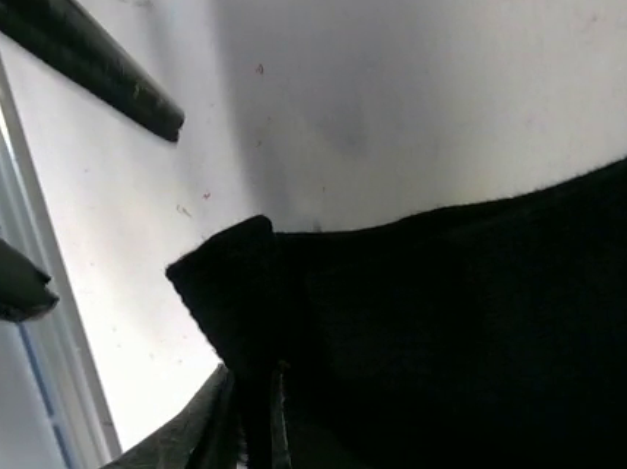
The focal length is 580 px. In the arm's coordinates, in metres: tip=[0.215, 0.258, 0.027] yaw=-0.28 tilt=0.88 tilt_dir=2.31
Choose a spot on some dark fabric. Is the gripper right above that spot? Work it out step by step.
Dark fabric: pixel (538, 335)
Where the gripper would land: (299, 355)
Offset right in the picture ≈ 0.062 m
Offset up in the picture ≈ 0.031 m
Picture right, in the arm's axes = (cos(yaw), sin(yaw)) = (cos(-0.28), sin(-0.28)) = (0.961, -0.276)
Picture up, in the arm's axes = (-sin(yaw), cos(yaw)) = (0.276, 0.961)
Move = offset right × picture right + offset up × picture up = 0.062 × (0.961, -0.276) + 0.031 × (0.276, 0.961) = (0.068, 0.013) m
Goal = tip + move = (0.215, 0.258) + (0.068, 0.013) = (0.283, 0.271) m
Length of the move = √(0.068² + 0.013²) = 0.069 m
Lined up (within 0.02 m)? 0.069 ≥ 0.02, so no
